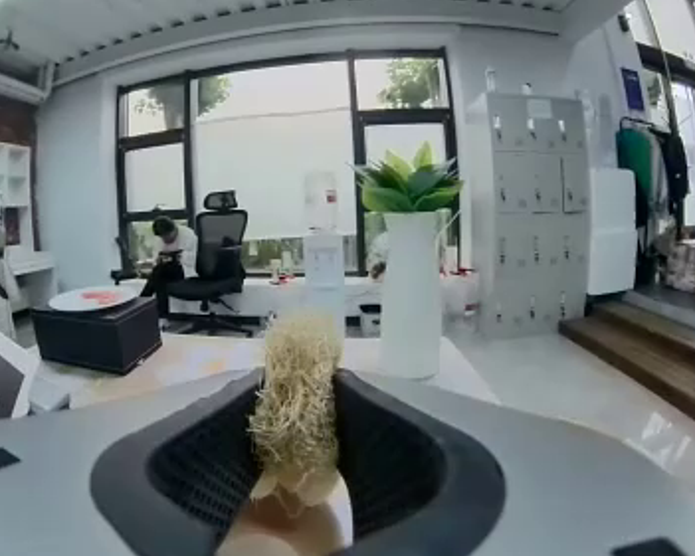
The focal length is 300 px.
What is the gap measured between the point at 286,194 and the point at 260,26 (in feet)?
5.264

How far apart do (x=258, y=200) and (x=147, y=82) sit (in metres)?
1.889

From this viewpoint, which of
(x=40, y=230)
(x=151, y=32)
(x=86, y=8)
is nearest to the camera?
(x=86, y=8)

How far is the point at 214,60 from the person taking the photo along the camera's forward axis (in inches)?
88.80

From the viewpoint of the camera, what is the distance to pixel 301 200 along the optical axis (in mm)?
2770

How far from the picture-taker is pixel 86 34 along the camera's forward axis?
5.199 ft

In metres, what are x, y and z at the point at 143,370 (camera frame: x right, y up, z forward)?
(-0.322, -0.163, 0.417)

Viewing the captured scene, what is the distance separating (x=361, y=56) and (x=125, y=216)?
120.59 inches

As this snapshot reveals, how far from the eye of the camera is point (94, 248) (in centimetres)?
250.2

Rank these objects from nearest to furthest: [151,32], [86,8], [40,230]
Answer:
[86,8]
[151,32]
[40,230]

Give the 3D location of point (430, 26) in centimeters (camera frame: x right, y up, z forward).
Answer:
(85.2, 225.9, 214.9)

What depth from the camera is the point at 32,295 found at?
227.3cm

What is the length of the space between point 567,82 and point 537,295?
84.27 inches

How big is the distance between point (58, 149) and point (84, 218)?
35.95 inches

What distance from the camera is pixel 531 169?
2.019m

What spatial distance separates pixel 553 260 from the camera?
7.166 feet

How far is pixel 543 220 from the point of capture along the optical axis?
2114 millimetres

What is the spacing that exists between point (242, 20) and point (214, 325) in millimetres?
2772

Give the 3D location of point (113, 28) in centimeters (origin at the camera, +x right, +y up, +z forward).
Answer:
(-214.7, 227.4, 165.6)

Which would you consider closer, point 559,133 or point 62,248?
point 559,133

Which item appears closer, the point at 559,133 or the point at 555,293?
the point at 559,133

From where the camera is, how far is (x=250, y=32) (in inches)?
79.29
